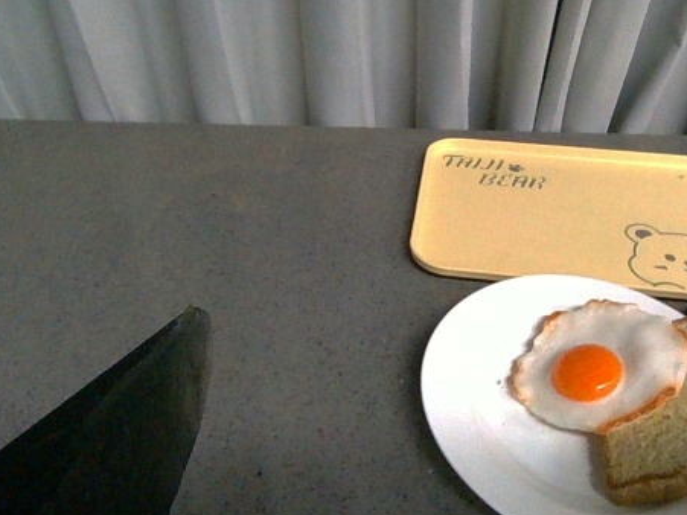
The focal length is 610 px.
To line the hand up with the fried egg, how far left or right, and how far up or down?
Right by 0.113 m, down by 0.191 m.
What distance along the pointing axis separates the jaws from the fried egg?
0.186 m.
